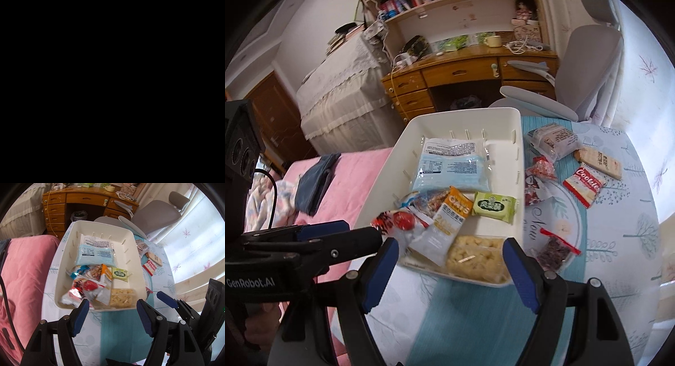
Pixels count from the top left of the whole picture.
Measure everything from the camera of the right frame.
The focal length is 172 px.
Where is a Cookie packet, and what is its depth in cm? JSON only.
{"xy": [585, 185], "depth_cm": 24.5}
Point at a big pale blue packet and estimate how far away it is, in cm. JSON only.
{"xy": [453, 169], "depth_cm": 32.4}
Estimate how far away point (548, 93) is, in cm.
79.5
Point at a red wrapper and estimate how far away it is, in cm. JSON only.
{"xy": [540, 175], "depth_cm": 27.9}
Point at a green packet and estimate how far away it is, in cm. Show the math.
Position in the image: (494, 207)
Endpoints: (491, 218), (497, 194)
Size in pixels = √((497 - 491)² + (218 - 194)²) = 25 px
Real size ≈ 4.2 cm
Depth = focal length · real size / size in pixels = 172 · 4.2 / 25 = 28.9 cm
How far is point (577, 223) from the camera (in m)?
0.232
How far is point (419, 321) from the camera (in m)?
0.218
